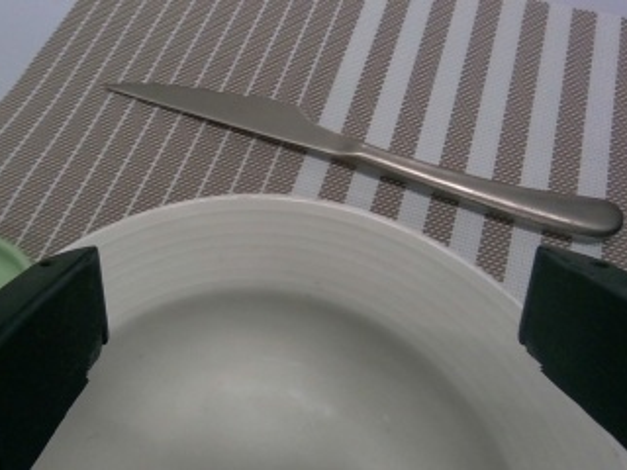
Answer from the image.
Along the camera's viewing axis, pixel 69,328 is 7.3 cm out.
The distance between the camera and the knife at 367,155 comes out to 18.7 cm.
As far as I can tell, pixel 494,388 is 12.9 cm from the camera.
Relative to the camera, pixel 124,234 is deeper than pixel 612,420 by 5.6 cm.
